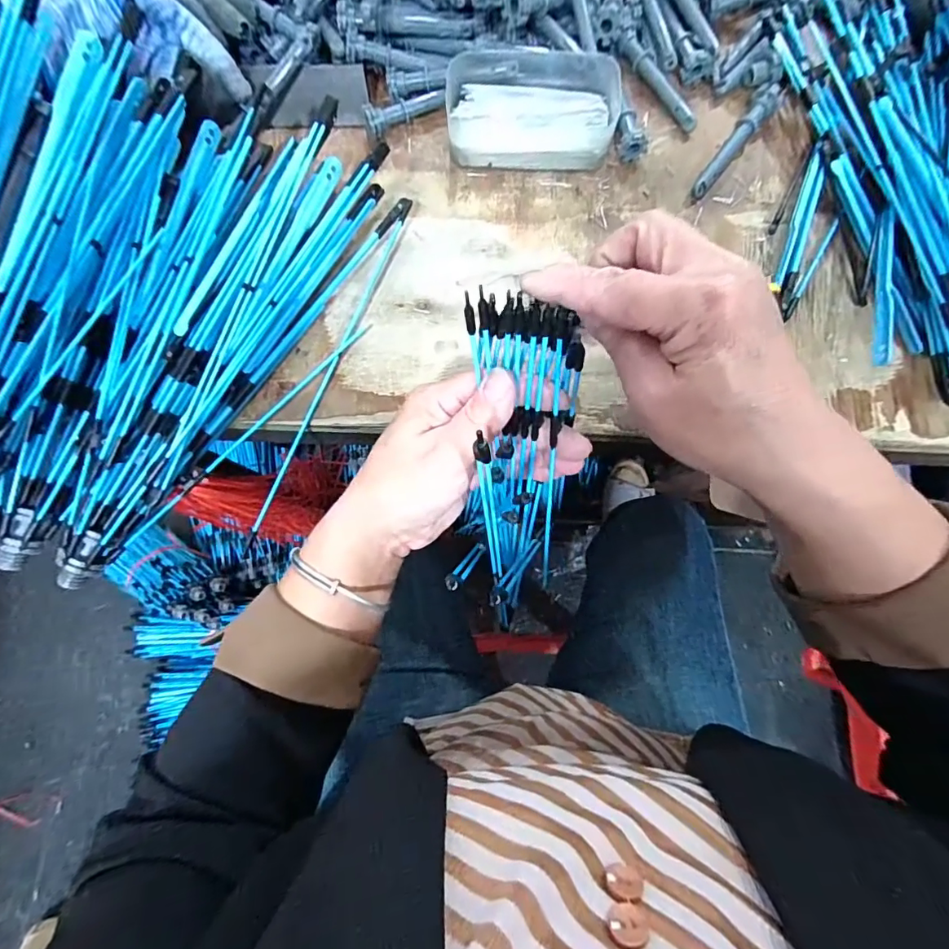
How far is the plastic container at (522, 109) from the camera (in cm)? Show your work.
Edges: (445, 109), (621, 109)
Physical span ≈ 12.6 cm
Apparent span = 621 - 445 = 176 px
Focal length ≈ 500 px
Depth = focal length * physical span / apparent span = 500 * 12.6 / 176 = 35.8 cm
